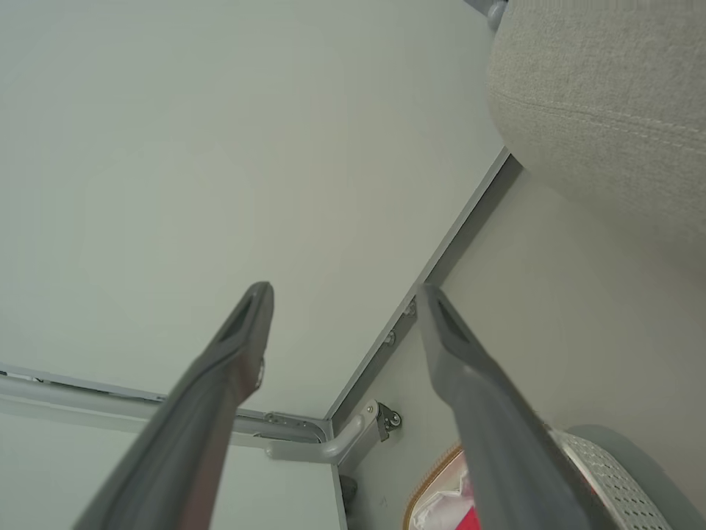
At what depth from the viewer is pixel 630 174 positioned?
222mm

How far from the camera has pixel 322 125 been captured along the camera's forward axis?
0.593m

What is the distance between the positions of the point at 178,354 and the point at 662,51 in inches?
33.81

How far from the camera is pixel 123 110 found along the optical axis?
515 millimetres

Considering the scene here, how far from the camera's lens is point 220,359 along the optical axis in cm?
8.1

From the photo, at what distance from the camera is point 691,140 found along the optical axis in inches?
6.94

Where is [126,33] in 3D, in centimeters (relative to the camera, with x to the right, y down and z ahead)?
(-31.5, -32.2, 47.0)

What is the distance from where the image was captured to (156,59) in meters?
0.495

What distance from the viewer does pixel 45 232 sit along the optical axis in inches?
22.74

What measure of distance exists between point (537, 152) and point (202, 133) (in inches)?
18.89

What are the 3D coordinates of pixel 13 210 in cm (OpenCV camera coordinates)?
(-56.1, -9.0, 54.7)

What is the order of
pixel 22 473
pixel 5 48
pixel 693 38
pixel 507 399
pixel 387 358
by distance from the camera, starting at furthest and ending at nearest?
pixel 387 358
pixel 22 473
pixel 5 48
pixel 693 38
pixel 507 399

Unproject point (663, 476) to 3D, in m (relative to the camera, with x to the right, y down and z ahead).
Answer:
(0.340, 0.232, 0.396)

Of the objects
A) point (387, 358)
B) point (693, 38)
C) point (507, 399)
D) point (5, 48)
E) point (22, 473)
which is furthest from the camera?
point (387, 358)

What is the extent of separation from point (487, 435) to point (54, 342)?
2.958 ft

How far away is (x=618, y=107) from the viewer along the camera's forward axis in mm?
211

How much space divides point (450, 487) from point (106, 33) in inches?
30.72

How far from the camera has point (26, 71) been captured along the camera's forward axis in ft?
1.509

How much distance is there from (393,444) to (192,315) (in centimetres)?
52.7

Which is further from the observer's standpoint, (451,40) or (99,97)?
(451,40)

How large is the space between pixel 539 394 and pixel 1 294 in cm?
94.6

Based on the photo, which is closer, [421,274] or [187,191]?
[187,191]

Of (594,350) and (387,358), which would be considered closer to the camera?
(594,350)
